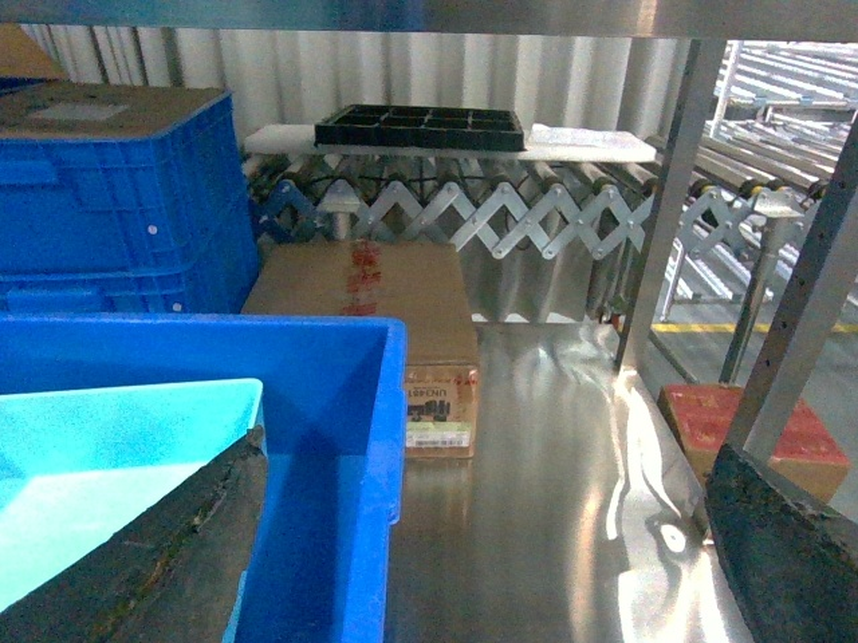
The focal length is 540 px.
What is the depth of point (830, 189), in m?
0.526
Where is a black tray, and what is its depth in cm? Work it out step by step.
Location: (385, 126)
Edges: (317, 123), (520, 131)
Span in pixels = sqrt((520 - 317)^2 + (131 - 123)^2) = 203 px
Physical span ≈ 48.2 cm
Depth = focal length * physical span / span in pixels = 540 * 48.2 / 203 = 128.2 cm
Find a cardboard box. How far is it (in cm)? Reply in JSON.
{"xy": [409, 281], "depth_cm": 100.5}
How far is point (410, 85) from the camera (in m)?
1.679
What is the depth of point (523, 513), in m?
0.792
